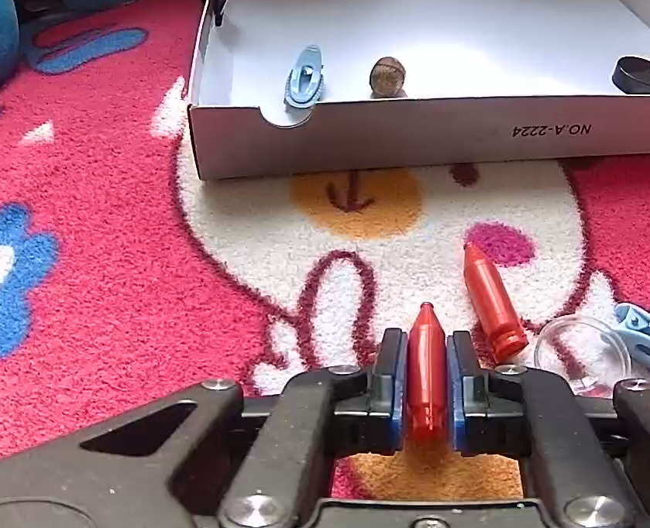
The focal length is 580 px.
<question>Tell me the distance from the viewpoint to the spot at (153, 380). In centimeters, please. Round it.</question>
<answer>17 centimeters</answer>
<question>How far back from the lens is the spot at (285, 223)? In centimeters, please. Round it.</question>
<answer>21 centimeters</answer>
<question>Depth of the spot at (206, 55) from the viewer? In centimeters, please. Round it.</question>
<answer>26 centimeters</answer>
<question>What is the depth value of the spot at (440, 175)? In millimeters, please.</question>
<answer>231 millimeters</answer>
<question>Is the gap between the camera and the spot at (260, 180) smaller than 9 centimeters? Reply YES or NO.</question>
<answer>NO</answer>
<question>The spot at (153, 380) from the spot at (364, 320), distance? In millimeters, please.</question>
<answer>70 millimeters</answer>
